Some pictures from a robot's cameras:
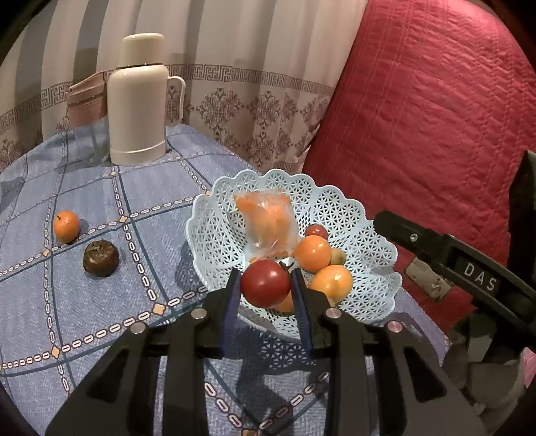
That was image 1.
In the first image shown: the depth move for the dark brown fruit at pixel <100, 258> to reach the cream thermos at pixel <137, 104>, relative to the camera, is farther
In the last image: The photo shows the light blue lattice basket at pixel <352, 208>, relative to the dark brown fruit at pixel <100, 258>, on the right.
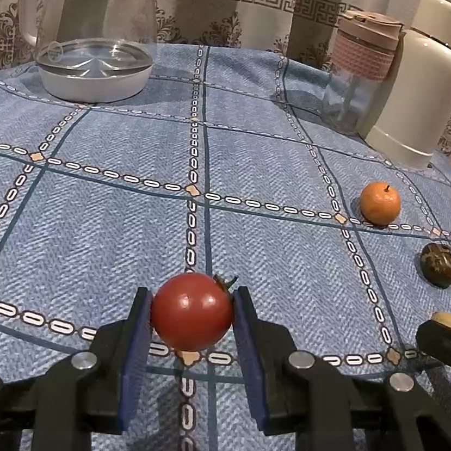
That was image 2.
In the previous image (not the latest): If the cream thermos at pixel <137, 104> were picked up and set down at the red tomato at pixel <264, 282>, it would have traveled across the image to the right.
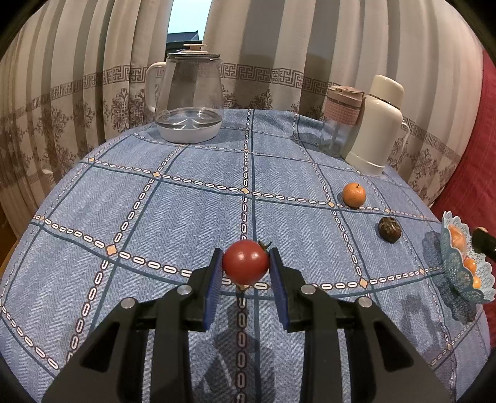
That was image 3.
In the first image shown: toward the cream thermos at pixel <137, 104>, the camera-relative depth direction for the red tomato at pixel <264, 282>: farther
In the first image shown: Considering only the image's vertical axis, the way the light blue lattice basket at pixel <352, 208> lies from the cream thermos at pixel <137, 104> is down.
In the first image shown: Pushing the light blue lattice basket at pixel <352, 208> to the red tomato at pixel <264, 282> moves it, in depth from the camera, closer
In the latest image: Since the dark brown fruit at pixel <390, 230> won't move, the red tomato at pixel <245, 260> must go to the right in the image to meet it.
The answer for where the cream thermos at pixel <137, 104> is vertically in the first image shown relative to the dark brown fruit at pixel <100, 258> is up.
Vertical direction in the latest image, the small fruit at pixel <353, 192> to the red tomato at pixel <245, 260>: down.
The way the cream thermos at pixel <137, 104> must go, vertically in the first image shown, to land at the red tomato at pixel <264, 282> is down.
